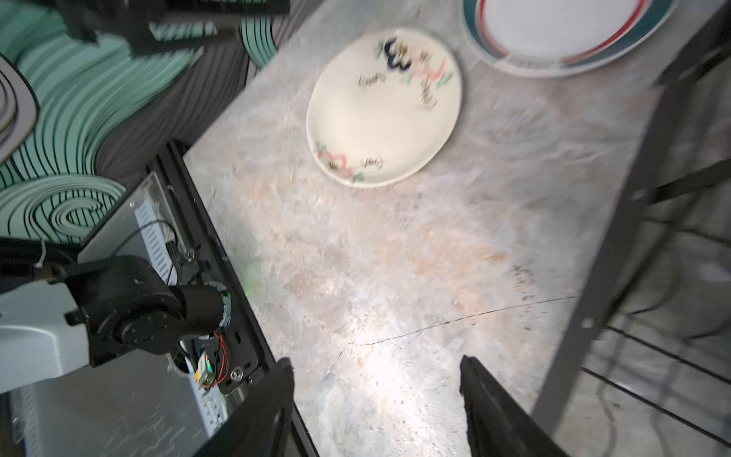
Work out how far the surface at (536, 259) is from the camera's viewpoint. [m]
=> ~0.250 m.
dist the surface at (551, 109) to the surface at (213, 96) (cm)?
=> ~51.7 cm.
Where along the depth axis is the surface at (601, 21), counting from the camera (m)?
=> ~0.270 m.
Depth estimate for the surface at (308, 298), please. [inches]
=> ~12.7 in.
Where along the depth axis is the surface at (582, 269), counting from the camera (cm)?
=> ~23.6 cm.
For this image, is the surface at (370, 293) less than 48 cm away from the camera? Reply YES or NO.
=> YES.
